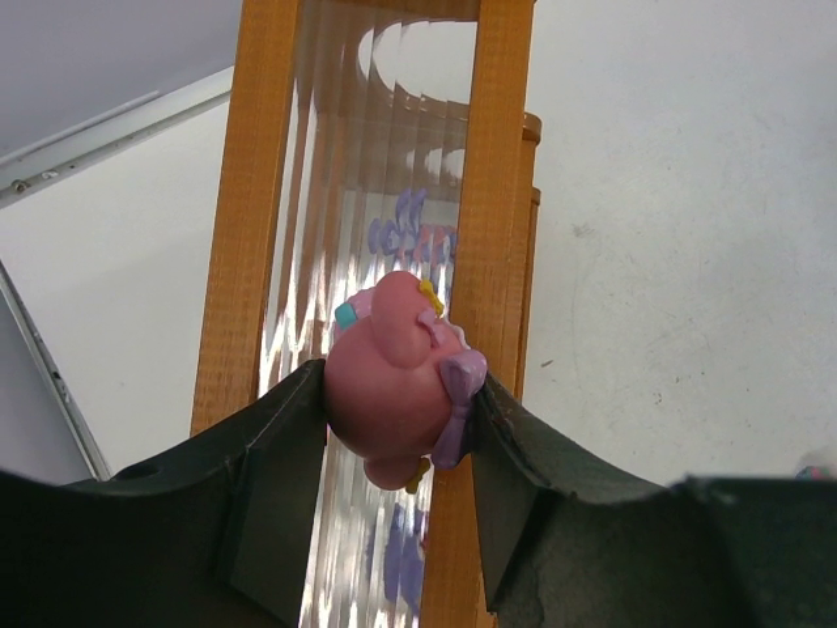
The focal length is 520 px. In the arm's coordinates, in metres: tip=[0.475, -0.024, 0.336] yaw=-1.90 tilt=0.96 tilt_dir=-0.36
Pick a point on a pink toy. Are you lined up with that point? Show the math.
Pink toy: at (406, 376)
Going straight down, the gripper lands at: (398, 379)
Error right in the image ≈ 0.002 m
Error up in the image ≈ 0.002 m
Image right, in the arm's axes = (cos(yaw), sin(yaw)) = (cos(-1.90), sin(-1.90)) = (-0.323, -0.946)
Image up, in the arm's axes = (-sin(yaw), cos(yaw)) = (0.946, -0.323)
Move = error right × image right + error up × image up = 0.002 × (-0.323, -0.946) + 0.002 × (0.946, -0.323) = (0.001, -0.003) m
Target = tip + move = (0.475, -0.024) + (0.001, -0.003) = (0.476, -0.027) m
Distance to move = √(0.001² + (-0.003)²) = 0.003 m
Lined up (within 0.02 m)? 0.003 < 0.02, so yes
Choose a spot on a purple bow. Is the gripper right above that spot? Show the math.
Purple bow: at (463, 372)
Going straight down, the gripper lands at: (398, 379)
Error right in the image ≈ 0.016 m
Error up in the image ≈ 0.002 m
Image right, in the arm's axes = (cos(yaw), sin(yaw)) = (cos(-1.90), sin(-1.90)) = (-0.323, -0.946)
Image up, in the arm's axes = (-sin(yaw), cos(yaw)) = (0.946, -0.323)
Move = error right × image right + error up × image up = 0.016 × (-0.323, -0.946) + 0.002 × (0.946, -0.323) = (-0.003, -0.016) m
Target = tip + move = (0.475, -0.024) + (-0.003, -0.016) = (0.472, -0.040) m
Distance to move = √((-0.003)² + (-0.016)²) = 0.016 m
Lined up (within 0.02 m)? 0.016 < 0.02, so yes
